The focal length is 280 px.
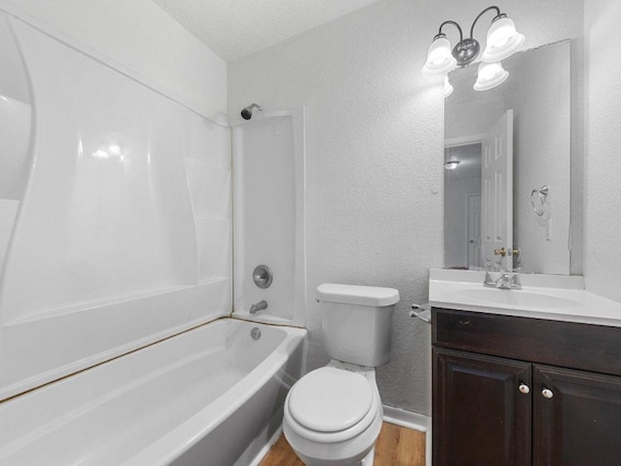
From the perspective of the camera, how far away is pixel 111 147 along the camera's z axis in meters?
1.42

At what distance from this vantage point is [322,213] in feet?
5.93

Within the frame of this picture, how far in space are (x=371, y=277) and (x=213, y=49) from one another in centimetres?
192

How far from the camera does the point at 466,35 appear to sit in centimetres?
145

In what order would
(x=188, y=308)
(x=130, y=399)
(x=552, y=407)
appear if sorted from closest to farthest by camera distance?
(x=552, y=407) → (x=130, y=399) → (x=188, y=308)

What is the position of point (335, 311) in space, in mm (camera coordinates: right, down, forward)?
(137, 423, 1502)

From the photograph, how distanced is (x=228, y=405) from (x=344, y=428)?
1.43 feet

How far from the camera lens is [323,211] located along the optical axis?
1801mm

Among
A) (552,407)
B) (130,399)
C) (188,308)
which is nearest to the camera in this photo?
(552,407)

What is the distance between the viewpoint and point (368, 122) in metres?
1.67

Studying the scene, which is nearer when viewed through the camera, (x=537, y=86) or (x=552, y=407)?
(x=552, y=407)

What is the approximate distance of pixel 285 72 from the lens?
1.92 meters

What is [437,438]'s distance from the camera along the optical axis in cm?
104

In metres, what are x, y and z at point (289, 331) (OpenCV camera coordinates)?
(-0.13, 0.62, 1.77)

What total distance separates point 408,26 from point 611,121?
108 cm

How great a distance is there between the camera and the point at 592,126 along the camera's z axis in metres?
1.20

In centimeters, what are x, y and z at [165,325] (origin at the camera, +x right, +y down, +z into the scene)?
(-84, 54, 165)

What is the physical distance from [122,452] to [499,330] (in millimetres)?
1622

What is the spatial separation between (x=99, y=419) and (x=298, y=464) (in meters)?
0.92

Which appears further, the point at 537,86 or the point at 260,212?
the point at 260,212

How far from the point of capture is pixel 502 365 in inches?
37.7

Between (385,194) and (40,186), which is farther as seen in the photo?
(385,194)

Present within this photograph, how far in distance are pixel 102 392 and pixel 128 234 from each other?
29.6 inches
